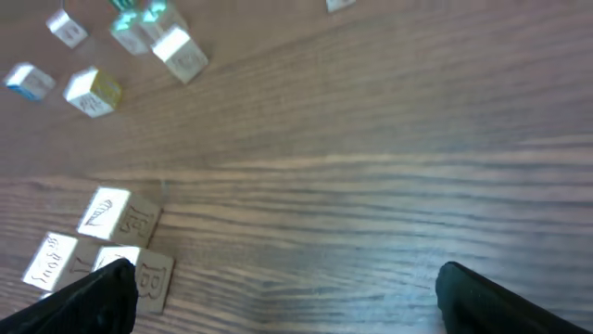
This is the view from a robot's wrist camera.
The gap from the gripper tips to the block seen at <120, 218> is around 14 cm.
The gap from the gripper tips to the white cube seen at <153, 263> is around 11 cm.
